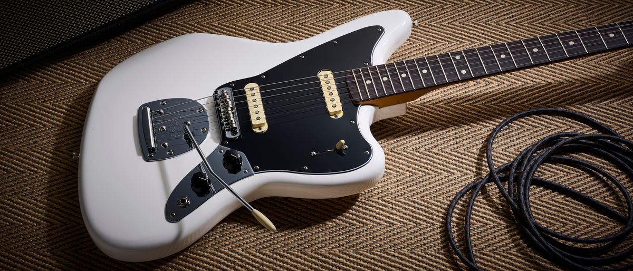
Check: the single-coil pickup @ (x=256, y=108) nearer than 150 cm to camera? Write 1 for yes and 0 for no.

1

